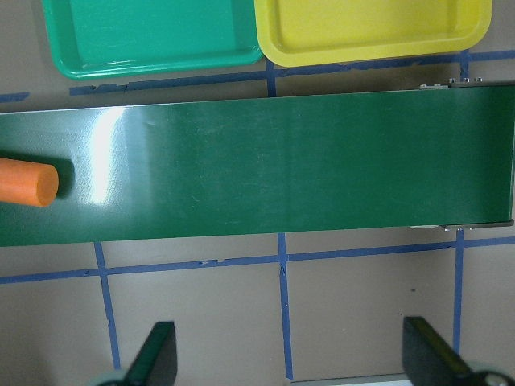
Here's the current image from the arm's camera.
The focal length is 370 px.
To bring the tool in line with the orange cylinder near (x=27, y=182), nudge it left.
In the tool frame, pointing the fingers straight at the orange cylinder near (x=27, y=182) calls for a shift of 25.4 cm left and 4.3 cm up.
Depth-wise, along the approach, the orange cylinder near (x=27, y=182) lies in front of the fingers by 23.4 cm.
